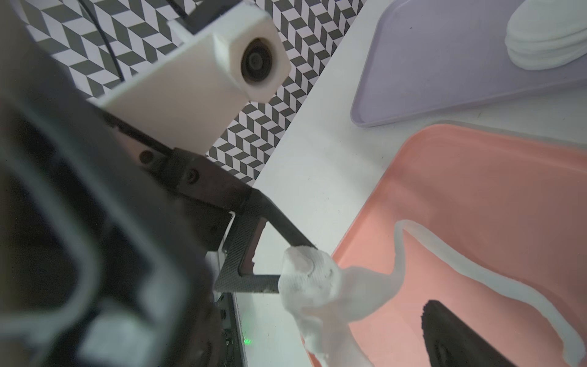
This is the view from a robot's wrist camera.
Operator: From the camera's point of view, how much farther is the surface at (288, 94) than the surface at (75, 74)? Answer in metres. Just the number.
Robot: 0.162
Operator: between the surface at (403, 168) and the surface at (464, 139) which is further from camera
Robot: surface at (403, 168)
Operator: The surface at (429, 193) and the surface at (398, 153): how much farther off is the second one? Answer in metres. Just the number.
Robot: 0.034
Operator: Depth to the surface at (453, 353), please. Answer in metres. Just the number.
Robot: 0.069
